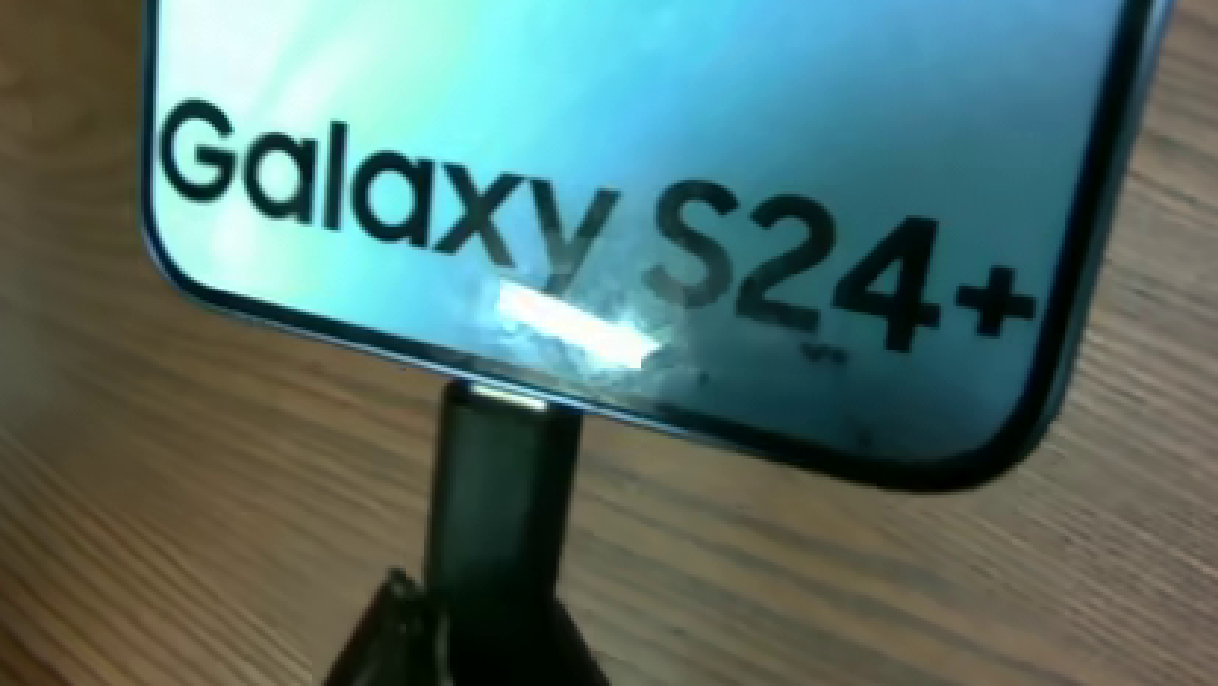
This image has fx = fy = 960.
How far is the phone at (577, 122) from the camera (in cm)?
7.2
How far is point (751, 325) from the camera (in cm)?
6.9
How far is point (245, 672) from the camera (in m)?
0.314
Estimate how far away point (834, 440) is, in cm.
6.9
